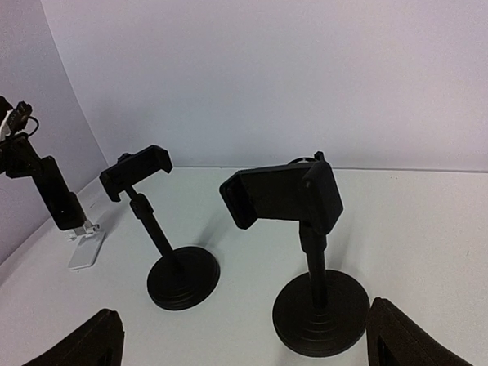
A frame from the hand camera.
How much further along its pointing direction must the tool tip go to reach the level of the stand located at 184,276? 8.7 in
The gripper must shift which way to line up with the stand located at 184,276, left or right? left
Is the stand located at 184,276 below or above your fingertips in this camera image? above
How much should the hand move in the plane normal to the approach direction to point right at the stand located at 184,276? 2.9 in left, then 7.7 in down
